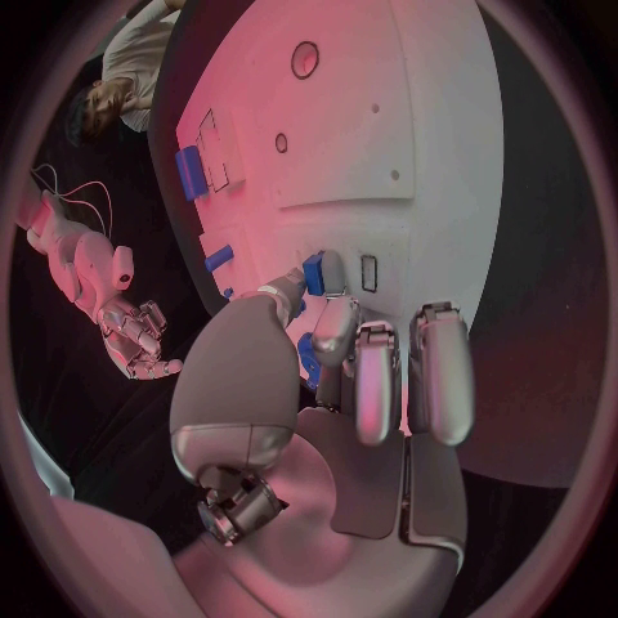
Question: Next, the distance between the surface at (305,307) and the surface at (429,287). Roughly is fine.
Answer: 132 mm

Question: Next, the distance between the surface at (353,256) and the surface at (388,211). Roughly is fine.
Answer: 37 mm

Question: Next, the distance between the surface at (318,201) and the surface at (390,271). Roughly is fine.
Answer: 63 mm

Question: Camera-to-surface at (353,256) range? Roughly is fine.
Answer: 126 mm

